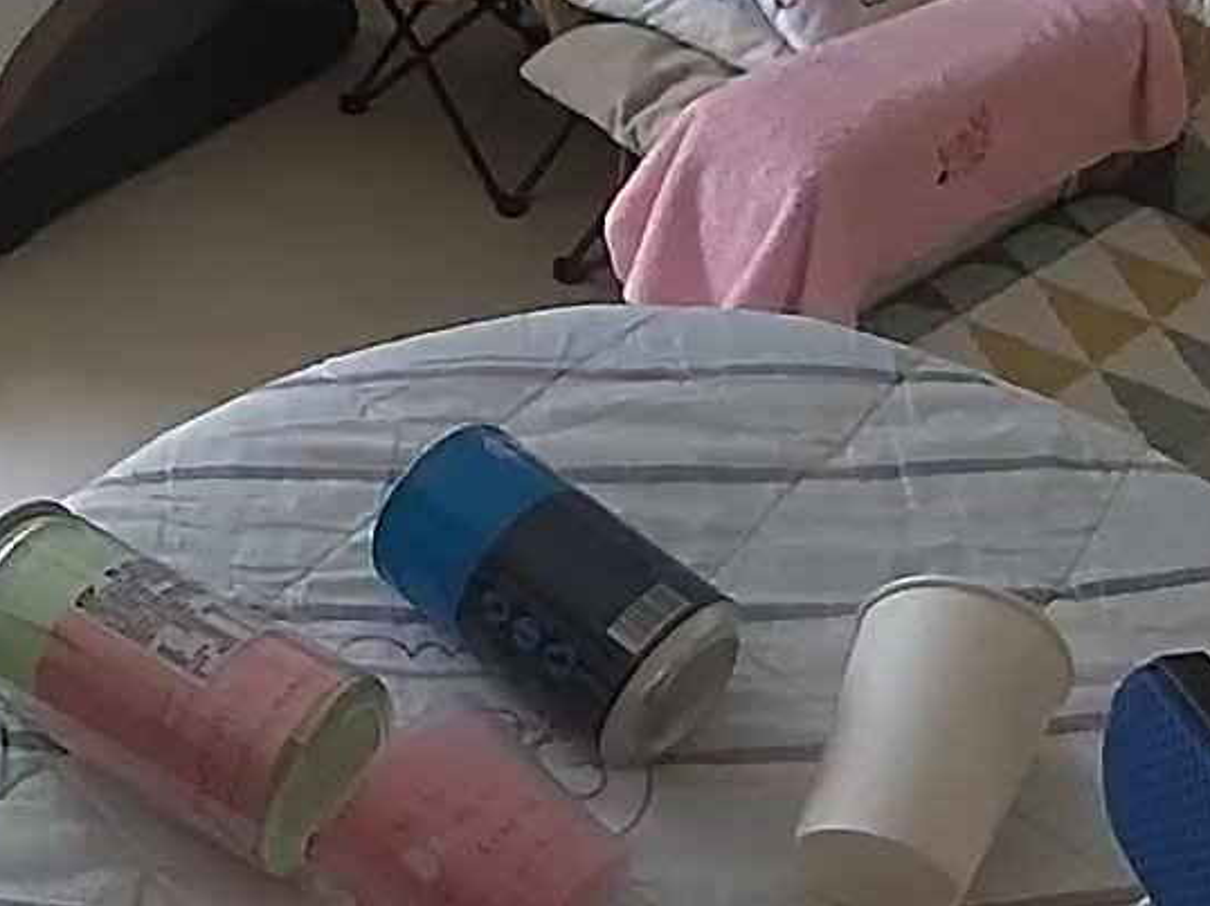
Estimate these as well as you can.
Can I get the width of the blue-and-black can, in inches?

2.4 in

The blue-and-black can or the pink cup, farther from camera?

The blue-and-black can

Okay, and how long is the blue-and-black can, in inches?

4.8 in

